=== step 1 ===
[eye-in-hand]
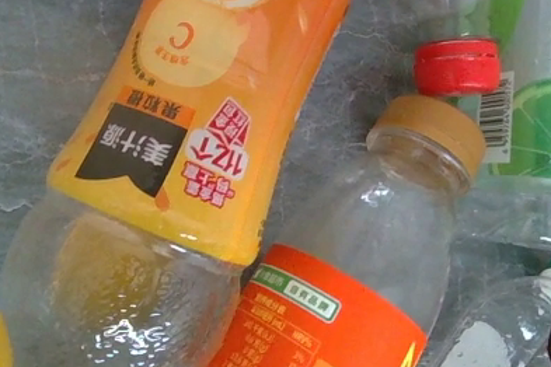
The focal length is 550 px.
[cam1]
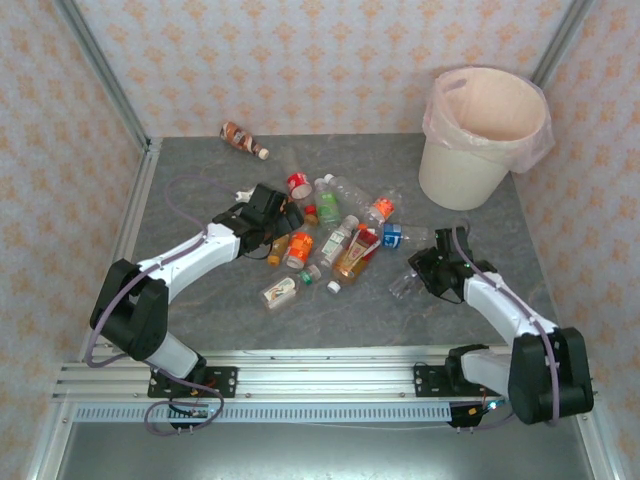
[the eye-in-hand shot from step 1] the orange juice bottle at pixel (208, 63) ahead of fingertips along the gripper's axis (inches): 2.4
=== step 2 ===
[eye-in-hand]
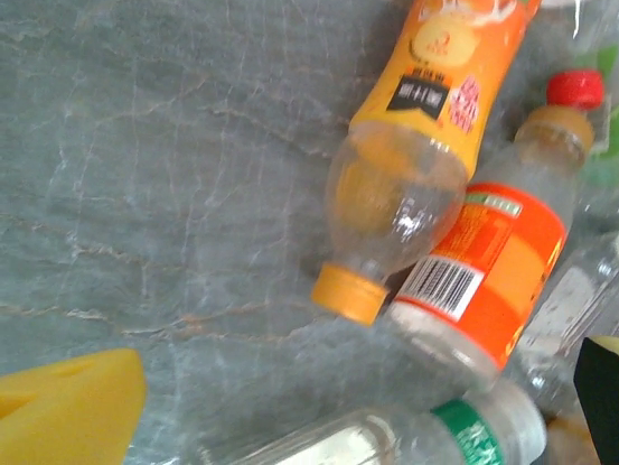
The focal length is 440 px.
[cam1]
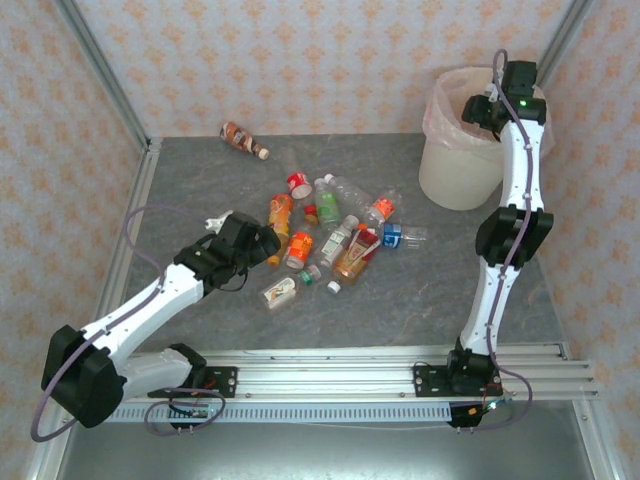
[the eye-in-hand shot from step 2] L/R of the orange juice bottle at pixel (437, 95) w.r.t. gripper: right
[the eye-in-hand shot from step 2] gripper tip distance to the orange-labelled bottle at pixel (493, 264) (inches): 4.6
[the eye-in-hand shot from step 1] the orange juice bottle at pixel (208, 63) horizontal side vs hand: left
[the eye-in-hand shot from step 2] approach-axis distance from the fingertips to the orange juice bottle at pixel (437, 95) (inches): 4.6
